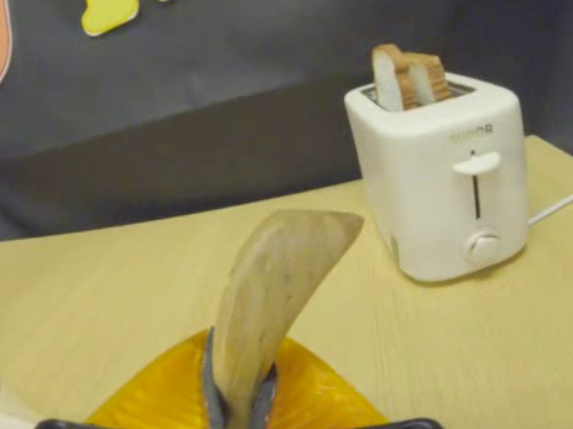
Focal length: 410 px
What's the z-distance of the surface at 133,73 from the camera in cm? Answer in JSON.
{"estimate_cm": 55.4}
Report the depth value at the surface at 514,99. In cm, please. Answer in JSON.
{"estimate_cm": 26.7}
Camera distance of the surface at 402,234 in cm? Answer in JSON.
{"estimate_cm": 32.5}
